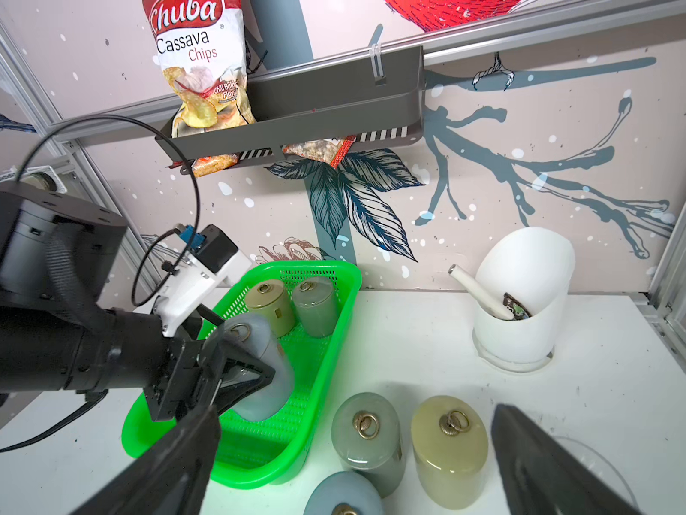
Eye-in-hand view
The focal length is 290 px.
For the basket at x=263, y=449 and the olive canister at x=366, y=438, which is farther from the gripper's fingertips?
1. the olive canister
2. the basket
2
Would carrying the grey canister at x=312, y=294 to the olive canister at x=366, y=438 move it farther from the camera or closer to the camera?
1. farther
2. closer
2
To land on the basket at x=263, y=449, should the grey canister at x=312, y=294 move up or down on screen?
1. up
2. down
2
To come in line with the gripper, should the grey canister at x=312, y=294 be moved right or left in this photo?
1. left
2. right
2
